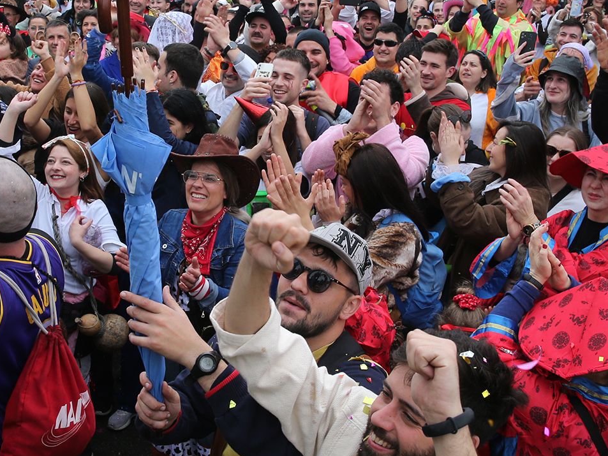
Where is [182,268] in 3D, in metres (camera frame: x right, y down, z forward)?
(-0.61, 0.20, 3.80)

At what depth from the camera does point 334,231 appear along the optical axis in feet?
8.41

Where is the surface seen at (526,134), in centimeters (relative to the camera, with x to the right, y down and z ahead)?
(119, -51, 424)

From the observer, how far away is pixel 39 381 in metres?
2.65

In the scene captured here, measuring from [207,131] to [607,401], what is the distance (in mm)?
3022

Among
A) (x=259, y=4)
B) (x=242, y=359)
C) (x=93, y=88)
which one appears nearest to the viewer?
(x=242, y=359)

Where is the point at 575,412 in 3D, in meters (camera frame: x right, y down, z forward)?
(0.89, 0.61, 2.65)

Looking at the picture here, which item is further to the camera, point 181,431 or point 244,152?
point 244,152

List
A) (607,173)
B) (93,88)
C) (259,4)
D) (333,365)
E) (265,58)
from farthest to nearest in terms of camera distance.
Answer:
(259,4), (265,58), (93,88), (607,173), (333,365)

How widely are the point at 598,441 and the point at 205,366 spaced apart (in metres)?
1.38

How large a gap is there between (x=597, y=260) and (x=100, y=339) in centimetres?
248

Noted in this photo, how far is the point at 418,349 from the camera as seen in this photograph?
64.8 inches

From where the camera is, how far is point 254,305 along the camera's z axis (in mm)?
2011

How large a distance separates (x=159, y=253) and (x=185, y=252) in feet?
0.67

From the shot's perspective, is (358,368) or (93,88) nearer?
(358,368)

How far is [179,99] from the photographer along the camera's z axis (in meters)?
4.71

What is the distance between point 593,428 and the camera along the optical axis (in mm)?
2633

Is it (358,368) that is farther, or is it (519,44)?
(519,44)

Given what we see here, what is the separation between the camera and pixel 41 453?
268 cm

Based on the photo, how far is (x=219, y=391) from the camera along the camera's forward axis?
2090 millimetres

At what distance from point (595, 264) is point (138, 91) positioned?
2.19m

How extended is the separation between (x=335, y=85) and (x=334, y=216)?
2.94 metres

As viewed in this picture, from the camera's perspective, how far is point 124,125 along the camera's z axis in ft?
9.70
